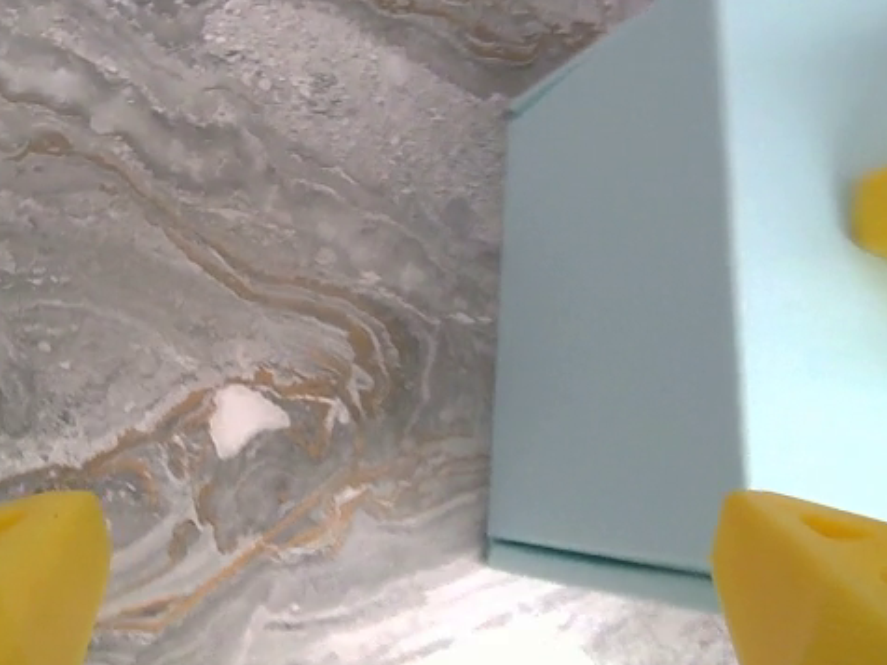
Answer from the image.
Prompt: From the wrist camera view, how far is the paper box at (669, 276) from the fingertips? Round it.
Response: 10 cm

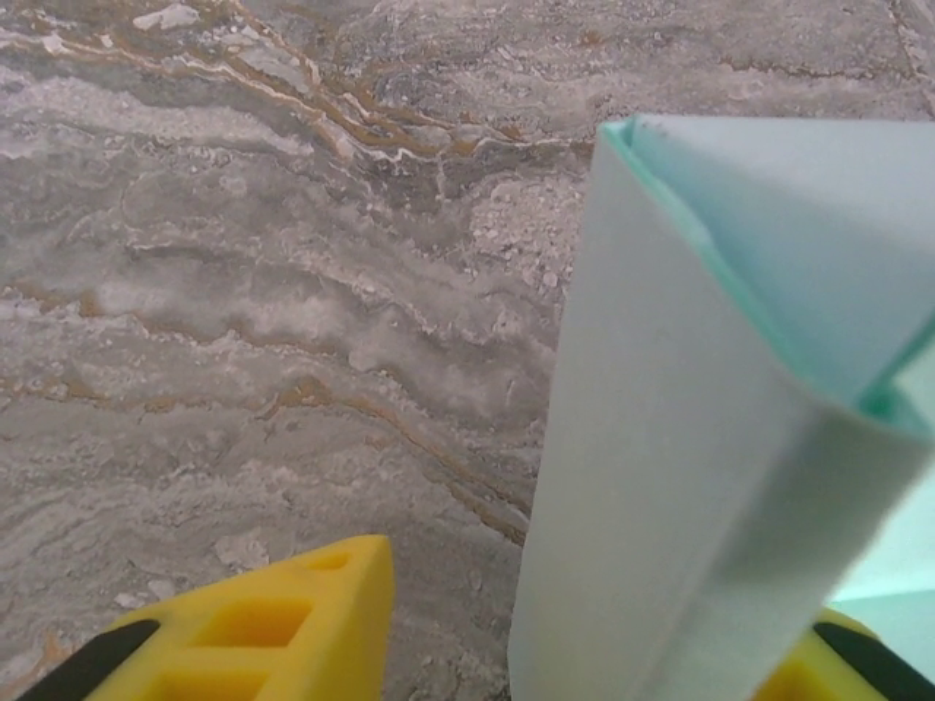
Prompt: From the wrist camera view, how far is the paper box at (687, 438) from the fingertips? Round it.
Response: 5 cm

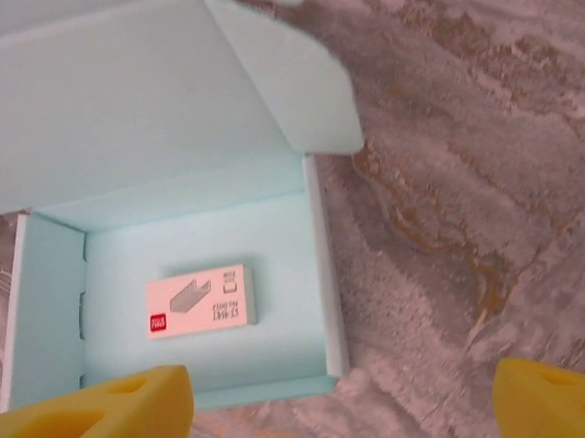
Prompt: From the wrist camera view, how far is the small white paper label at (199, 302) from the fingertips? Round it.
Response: 14 cm

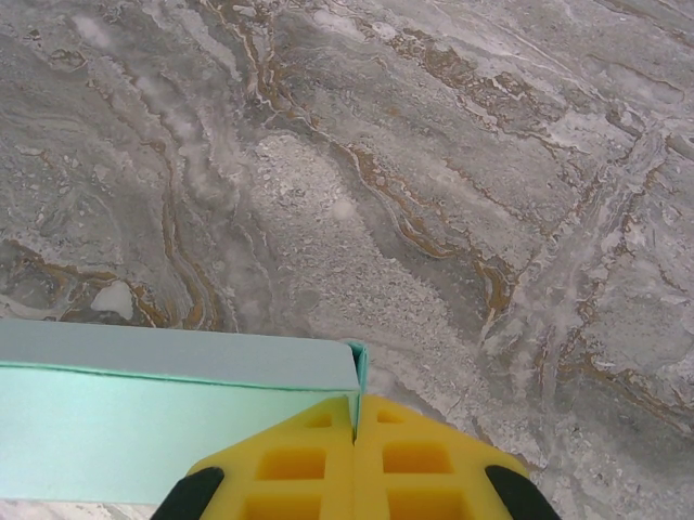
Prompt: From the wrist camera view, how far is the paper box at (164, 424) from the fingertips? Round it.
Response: 4 cm

